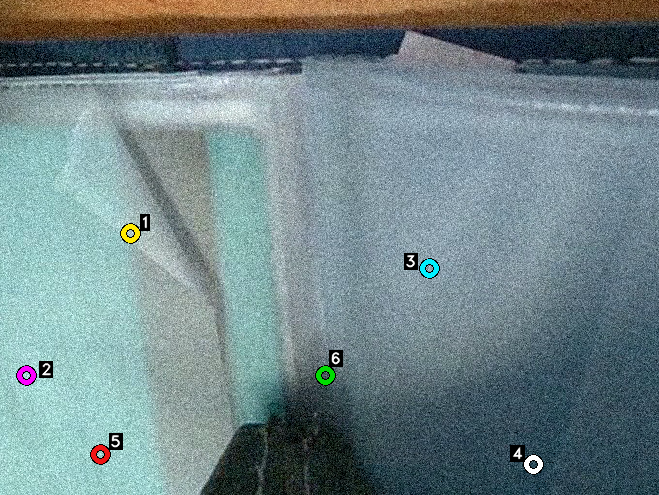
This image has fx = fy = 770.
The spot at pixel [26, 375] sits 11.1 cm from the camera.
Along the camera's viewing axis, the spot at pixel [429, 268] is 7.7 cm out.
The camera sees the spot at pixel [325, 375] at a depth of 8.7 cm.
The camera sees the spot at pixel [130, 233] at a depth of 9.3 cm.
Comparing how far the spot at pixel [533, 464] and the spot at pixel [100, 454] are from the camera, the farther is the spot at pixel [100, 454].
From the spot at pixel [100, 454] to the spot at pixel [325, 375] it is 4.1 cm.
